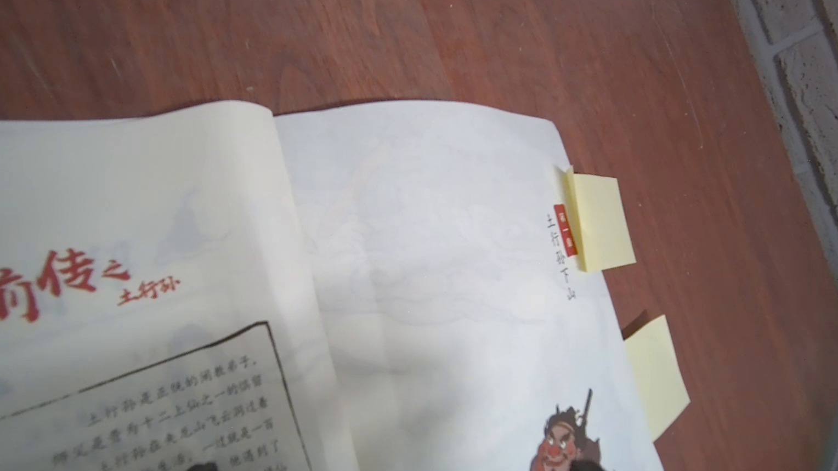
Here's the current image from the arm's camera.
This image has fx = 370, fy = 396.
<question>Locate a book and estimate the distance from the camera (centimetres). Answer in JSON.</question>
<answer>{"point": [419, 268], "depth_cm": 13.8}</answer>
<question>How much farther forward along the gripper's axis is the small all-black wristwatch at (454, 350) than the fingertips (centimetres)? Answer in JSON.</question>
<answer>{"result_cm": null}</answer>
